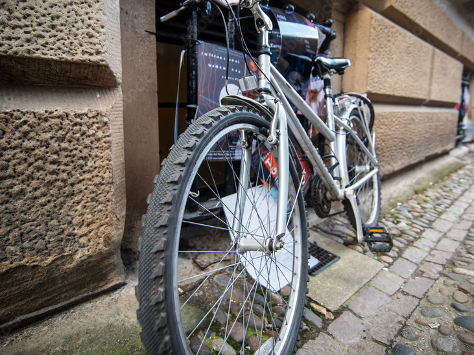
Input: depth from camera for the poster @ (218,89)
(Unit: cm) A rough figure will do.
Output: Around 103 cm.
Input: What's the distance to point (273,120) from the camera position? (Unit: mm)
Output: Around 743 mm.
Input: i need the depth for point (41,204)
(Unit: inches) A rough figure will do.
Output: Around 26 in.
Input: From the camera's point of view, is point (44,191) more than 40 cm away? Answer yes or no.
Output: Yes.
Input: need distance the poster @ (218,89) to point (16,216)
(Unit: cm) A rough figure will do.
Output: Around 61 cm.
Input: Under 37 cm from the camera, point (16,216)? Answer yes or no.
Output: No.
